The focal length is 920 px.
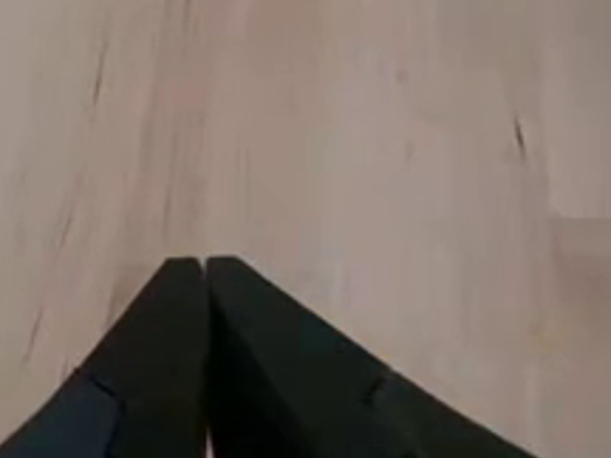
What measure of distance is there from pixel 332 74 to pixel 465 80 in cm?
3.1

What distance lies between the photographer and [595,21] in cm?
23.4

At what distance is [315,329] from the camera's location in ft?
0.28

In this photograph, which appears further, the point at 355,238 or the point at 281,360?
the point at 355,238

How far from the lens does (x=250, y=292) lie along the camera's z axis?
0.310 feet

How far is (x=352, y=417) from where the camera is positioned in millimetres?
70

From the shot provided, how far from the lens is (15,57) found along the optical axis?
230 millimetres

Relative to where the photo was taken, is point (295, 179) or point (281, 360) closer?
point (281, 360)

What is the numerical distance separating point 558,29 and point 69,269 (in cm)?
13.0

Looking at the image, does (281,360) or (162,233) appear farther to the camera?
(162,233)

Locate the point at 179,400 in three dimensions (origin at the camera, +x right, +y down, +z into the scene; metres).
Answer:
(-0.010, 0.013, 0.071)

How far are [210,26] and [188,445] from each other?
182 millimetres

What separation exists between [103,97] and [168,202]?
0.04 metres

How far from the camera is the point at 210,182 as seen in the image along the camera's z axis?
0.705 feet

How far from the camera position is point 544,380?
0.648ft

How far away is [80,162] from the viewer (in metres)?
0.22

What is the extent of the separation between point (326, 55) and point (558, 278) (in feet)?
0.24

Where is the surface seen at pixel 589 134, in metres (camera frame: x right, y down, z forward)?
(0.062, -0.022, 0.221)

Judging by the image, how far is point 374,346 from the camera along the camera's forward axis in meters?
0.20

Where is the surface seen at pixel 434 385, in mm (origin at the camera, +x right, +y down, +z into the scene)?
(24, 31, 197)
